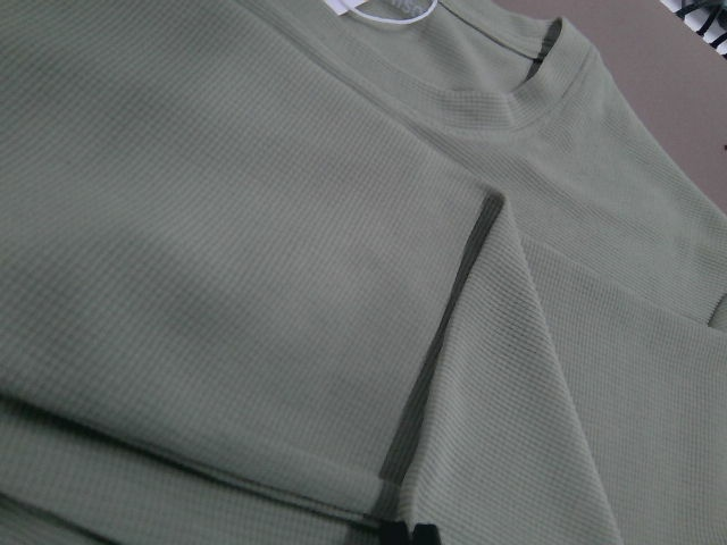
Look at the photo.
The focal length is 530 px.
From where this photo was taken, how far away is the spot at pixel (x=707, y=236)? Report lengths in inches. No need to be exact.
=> about 11 inches
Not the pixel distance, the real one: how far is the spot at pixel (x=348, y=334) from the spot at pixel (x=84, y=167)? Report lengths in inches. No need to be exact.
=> about 4 inches
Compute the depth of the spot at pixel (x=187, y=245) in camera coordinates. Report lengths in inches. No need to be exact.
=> about 6 inches
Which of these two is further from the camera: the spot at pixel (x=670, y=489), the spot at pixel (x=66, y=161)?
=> the spot at pixel (x=670, y=489)
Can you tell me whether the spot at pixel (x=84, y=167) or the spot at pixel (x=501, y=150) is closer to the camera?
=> the spot at pixel (x=84, y=167)
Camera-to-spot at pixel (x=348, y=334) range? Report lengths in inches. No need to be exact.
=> about 7 inches
